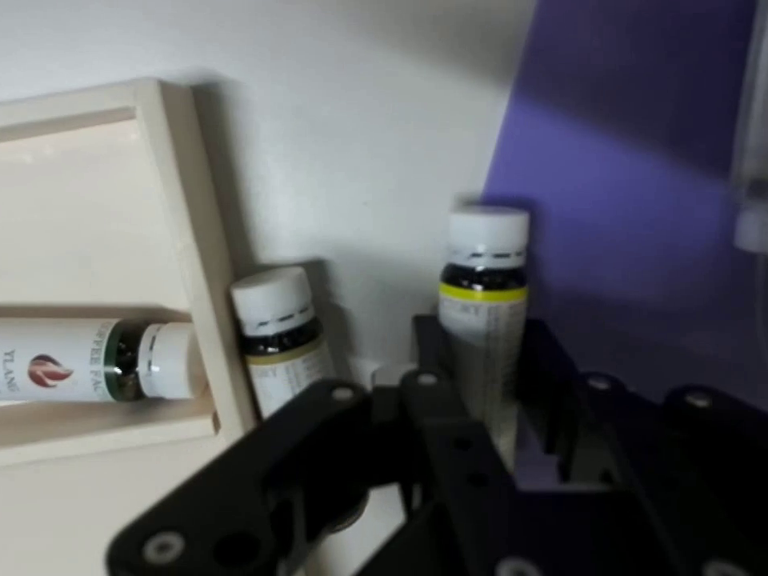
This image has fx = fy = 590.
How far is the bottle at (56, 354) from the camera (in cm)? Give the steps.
True span ≈ 2.3 cm
Endpoints: (56, 319), (56, 401)
Span in pixels = 401 - 319 = 82 px
Depth = focal length × true span / span in pixels = 590 × 2.3 / 82 = 16.5 cm
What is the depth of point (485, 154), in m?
0.167
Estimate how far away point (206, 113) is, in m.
0.166
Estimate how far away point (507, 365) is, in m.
0.159
